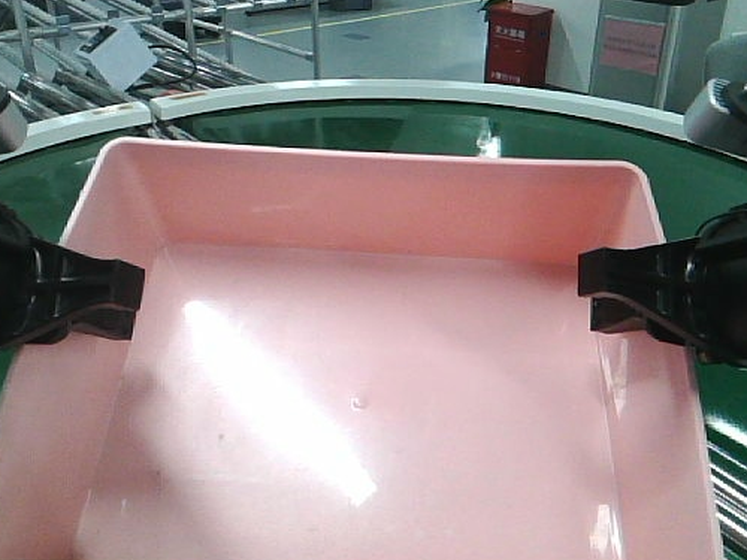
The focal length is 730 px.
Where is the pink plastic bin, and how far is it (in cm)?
(348, 374), 45.9 cm
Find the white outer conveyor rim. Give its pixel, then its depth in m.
(637, 111), 1.596 m
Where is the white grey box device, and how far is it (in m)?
(117, 48), 1.993 m
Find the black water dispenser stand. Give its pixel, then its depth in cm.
(635, 27), 327.9 cm
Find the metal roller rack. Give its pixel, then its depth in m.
(24, 8), 2.197 m
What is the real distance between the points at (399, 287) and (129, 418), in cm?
19.0
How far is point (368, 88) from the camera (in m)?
1.79
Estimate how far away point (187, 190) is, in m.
0.47
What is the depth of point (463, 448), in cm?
43.1
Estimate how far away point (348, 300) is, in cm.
49.3
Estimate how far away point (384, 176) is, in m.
0.45
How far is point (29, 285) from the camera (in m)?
0.34
